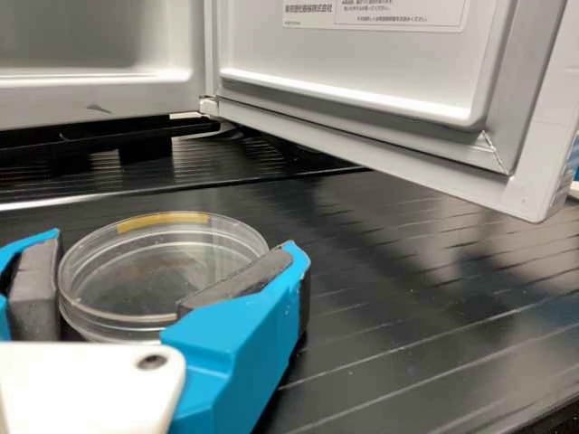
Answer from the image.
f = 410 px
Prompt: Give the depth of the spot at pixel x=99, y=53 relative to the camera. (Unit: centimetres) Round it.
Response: 53 centimetres.

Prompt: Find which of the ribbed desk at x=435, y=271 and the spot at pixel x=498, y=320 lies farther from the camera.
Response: The ribbed desk at x=435, y=271.

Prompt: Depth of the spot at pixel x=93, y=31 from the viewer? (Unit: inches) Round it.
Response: 21 inches.

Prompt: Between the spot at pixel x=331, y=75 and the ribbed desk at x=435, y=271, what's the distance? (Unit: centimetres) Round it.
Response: 15 centimetres.

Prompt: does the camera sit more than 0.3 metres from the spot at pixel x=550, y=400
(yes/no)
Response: No.

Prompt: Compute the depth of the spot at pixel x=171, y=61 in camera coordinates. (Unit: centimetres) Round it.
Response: 44 centimetres.

